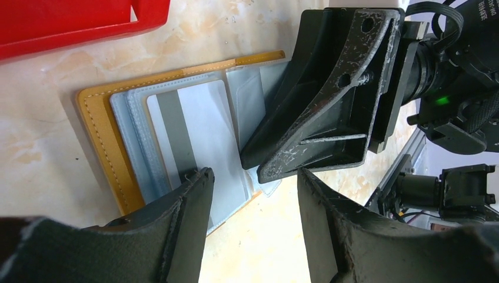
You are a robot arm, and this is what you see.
[request] From this vantage point, how far off is the whitish credit card at (197, 132) in cm?
[reply] 14.8 cm
[request] Left or right: where is the whitish credit card at (197, 132) relative to the jaws?
[reply] left
